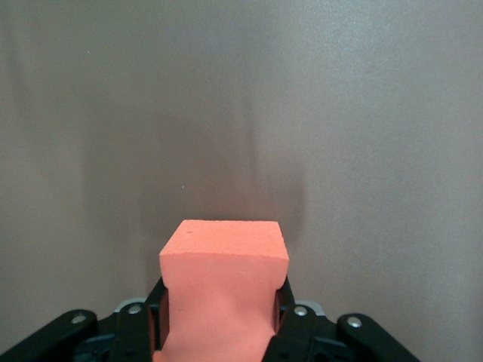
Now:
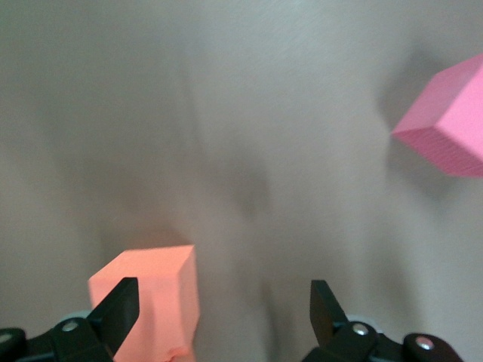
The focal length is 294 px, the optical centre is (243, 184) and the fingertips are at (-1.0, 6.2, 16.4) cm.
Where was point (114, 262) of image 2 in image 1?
[181, 233]
